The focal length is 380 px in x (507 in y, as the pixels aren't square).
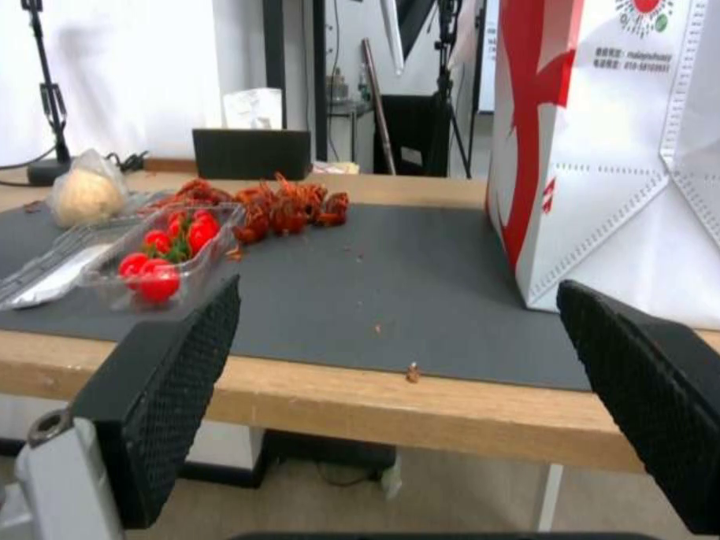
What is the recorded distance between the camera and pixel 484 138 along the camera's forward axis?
2.806 metres

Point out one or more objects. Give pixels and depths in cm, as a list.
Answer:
- pale wrapped wad (84,193): 51.9 cm
- bag (656,145): 29.1 cm

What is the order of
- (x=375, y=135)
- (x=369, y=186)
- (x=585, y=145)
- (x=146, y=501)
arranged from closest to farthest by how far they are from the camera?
(x=146, y=501) < (x=585, y=145) < (x=369, y=186) < (x=375, y=135)

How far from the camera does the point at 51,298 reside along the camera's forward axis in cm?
33.9

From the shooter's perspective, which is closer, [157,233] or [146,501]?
[146,501]

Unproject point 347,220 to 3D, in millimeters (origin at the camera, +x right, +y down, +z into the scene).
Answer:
(-19, -54, 572)

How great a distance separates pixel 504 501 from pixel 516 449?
43.08 inches

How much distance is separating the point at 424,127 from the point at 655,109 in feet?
8.397

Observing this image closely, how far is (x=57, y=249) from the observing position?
451 millimetres

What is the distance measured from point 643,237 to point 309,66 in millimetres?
1269

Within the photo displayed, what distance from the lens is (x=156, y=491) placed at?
7.9cm

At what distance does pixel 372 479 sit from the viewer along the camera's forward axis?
1232 millimetres

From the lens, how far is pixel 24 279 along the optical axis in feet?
1.283

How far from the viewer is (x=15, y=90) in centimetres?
95.7

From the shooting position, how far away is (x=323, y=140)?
154.6 cm

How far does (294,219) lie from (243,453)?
884mm

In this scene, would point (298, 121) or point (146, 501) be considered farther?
point (298, 121)

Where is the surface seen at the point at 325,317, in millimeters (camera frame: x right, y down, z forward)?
(-30, 31, 335)
